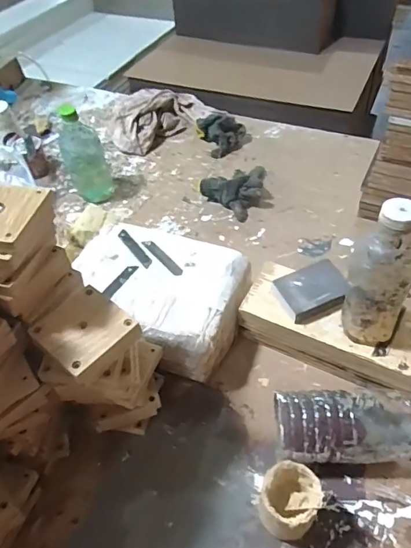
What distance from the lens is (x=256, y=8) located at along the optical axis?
7.709 feet

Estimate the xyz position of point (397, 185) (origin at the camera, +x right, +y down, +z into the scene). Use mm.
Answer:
(337, -155, 763)

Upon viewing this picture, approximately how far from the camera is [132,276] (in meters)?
0.67

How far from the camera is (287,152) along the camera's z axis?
1017 millimetres

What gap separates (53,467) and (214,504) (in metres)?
0.21

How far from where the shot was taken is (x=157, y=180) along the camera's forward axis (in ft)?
3.20

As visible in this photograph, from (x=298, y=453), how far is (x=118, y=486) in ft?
0.76

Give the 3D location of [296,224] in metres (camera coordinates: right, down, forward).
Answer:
(0.179, -0.097, 0.856)

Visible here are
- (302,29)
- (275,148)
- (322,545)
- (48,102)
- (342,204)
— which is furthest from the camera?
(302,29)

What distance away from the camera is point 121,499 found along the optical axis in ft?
1.79

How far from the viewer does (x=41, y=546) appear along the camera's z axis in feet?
1.65

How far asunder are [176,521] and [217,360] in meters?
0.21

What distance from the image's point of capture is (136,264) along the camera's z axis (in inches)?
26.88

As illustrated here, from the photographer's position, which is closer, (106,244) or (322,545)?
(322,545)

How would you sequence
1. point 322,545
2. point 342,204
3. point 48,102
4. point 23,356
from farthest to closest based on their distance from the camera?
point 48,102 > point 342,204 > point 322,545 > point 23,356

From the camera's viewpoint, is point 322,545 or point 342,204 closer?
point 322,545

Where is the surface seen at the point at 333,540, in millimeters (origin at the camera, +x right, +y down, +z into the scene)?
(149, 310, 506)

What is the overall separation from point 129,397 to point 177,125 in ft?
2.55

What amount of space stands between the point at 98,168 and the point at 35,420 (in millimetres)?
557

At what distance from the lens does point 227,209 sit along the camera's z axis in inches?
35.21

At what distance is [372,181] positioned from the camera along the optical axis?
2.586 ft

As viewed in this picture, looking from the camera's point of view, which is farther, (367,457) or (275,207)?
(275,207)

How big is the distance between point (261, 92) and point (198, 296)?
5.450 feet
